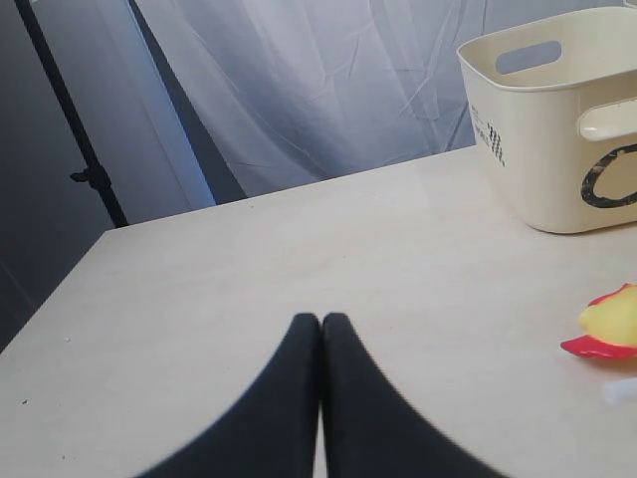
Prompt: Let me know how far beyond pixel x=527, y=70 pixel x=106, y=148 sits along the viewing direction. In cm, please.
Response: 48.7 centimeters

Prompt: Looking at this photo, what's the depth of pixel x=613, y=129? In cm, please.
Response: 55.4 centimeters

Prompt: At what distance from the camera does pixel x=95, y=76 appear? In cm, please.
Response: 98.8 centimeters

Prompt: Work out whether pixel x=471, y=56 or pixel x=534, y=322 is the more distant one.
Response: pixel x=471, y=56

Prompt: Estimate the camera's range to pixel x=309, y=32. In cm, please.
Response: 77.8 centimeters

